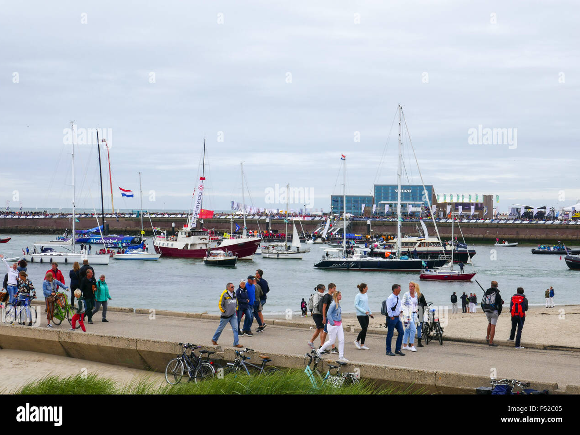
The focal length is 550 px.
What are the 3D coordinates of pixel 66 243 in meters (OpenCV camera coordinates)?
(-30.73, 3.60, 75.65)

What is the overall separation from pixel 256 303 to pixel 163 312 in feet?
17.8

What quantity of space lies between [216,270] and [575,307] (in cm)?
3617

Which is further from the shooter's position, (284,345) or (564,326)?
(564,326)

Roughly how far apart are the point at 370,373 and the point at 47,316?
30.2 feet

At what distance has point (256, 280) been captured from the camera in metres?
15.4

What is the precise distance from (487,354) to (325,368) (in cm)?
461

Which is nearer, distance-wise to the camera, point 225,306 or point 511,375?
point 511,375

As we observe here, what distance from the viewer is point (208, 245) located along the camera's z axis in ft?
227

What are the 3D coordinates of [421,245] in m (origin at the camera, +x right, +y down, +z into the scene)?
(15.55, 3.38, 65.46)

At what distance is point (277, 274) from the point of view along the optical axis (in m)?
54.0

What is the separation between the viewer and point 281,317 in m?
22.5

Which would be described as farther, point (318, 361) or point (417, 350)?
point (417, 350)

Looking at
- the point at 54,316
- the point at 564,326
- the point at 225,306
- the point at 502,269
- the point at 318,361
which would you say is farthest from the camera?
the point at 502,269

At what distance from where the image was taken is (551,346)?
1331cm

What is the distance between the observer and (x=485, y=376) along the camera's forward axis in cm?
914

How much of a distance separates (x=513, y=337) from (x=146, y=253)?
57987 mm

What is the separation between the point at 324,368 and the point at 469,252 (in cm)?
6385

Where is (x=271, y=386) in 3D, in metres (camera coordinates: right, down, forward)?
(-0.29, 2.65, 8.67)

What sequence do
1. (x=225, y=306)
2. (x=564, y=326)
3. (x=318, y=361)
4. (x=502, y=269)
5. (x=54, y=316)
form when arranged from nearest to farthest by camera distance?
(x=318, y=361)
(x=225, y=306)
(x=54, y=316)
(x=564, y=326)
(x=502, y=269)

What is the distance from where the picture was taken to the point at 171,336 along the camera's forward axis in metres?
13.5

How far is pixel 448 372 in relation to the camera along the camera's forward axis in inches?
370

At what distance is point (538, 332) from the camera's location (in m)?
16.9
